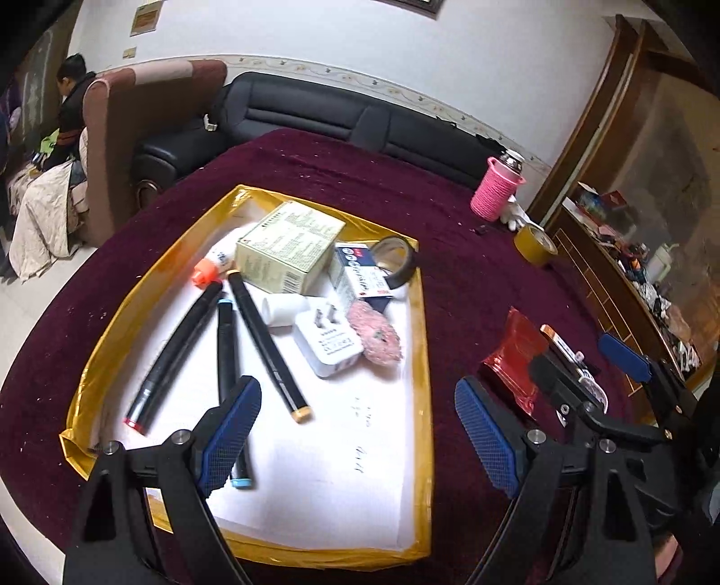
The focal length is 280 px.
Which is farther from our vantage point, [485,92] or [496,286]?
[485,92]

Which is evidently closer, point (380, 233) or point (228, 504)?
point (228, 504)

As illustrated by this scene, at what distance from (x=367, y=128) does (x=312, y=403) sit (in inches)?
58.11

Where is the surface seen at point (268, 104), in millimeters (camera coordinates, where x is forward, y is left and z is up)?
(1167, 493, 1086)

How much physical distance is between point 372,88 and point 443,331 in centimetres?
166.5

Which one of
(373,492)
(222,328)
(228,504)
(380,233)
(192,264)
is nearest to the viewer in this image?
(228,504)

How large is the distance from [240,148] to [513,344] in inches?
22.11

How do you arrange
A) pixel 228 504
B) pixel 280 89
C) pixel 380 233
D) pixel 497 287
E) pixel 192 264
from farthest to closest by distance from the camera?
pixel 280 89 → pixel 497 287 → pixel 380 233 → pixel 192 264 → pixel 228 504

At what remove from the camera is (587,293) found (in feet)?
3.058

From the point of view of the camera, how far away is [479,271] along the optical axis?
0.413 metres

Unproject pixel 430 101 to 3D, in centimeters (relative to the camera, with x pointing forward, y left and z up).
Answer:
(132.8, -43.9, 124.1)

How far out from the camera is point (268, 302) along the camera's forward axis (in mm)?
204

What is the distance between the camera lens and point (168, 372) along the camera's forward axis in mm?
154

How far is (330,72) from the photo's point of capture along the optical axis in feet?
4.025

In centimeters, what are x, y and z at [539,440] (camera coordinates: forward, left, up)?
(6.6, -5.8, -4.4)

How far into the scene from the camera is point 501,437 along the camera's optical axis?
7.2cm

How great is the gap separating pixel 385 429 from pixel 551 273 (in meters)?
0.592

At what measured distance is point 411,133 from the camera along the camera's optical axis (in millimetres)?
1302

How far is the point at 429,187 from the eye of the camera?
60.1 cm

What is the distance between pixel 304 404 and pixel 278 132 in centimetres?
67.3

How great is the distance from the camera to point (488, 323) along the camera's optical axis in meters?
0.328

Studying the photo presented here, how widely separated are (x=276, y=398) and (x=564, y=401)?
7.03 inches
